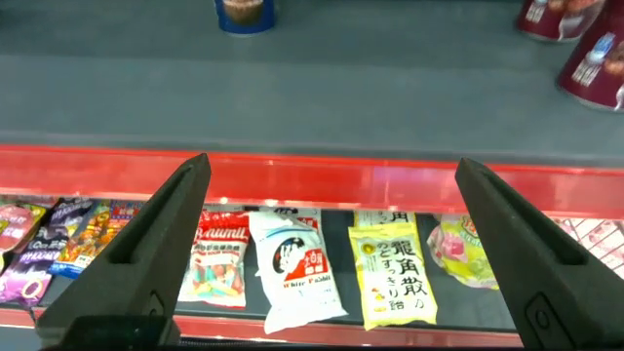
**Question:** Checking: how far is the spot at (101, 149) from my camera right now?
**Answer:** Its depth is about 23.3 cm.

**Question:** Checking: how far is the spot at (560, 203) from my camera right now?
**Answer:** Its depth is about 22.9 cm.

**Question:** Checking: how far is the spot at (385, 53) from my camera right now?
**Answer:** Its depth is about 31.5 cm.

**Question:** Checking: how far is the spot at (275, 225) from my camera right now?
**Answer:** Its depth is about 53.6 cm.

